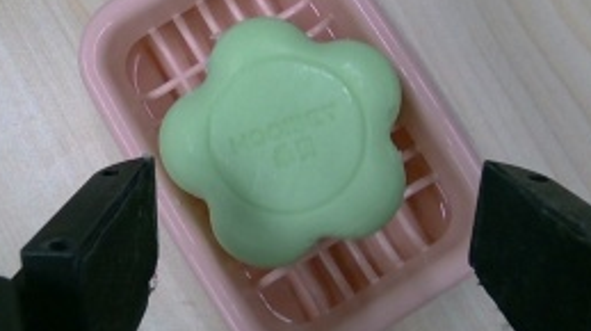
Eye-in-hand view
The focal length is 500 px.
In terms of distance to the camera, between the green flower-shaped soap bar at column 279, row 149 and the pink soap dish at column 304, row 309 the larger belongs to the pink soap dish.
